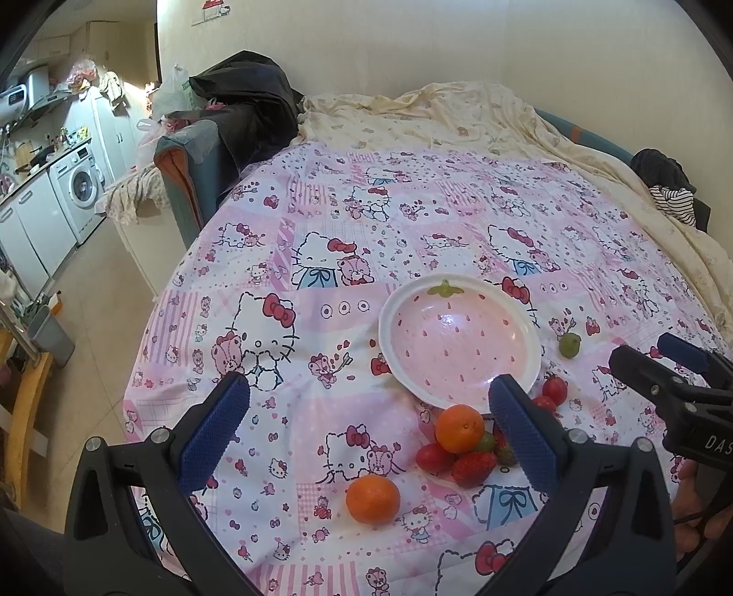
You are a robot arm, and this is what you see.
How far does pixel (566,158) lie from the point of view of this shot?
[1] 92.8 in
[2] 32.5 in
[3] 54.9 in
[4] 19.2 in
[2]

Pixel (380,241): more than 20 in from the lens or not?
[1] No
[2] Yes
[1]

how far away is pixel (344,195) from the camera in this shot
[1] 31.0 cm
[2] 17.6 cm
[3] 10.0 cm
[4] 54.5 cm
[4]

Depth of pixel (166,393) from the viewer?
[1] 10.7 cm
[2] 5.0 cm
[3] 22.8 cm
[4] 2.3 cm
[3]

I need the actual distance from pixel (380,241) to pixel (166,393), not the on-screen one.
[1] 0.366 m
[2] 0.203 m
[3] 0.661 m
[1]

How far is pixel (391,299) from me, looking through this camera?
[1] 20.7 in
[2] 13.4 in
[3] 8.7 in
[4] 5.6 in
[2]

